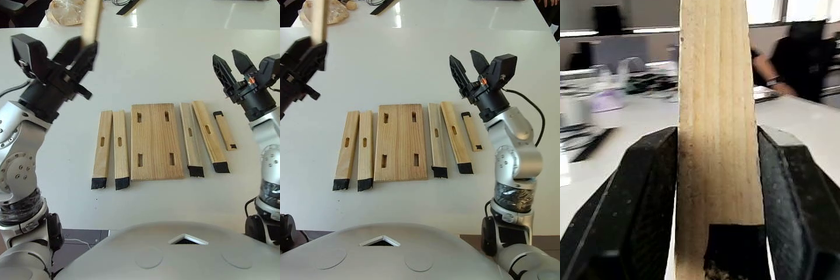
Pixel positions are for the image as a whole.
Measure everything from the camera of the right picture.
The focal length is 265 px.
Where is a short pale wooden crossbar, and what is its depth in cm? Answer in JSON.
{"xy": [718, 46], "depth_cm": 10.5}
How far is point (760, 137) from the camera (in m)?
0.090
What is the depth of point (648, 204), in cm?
6.2
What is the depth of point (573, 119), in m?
0.865
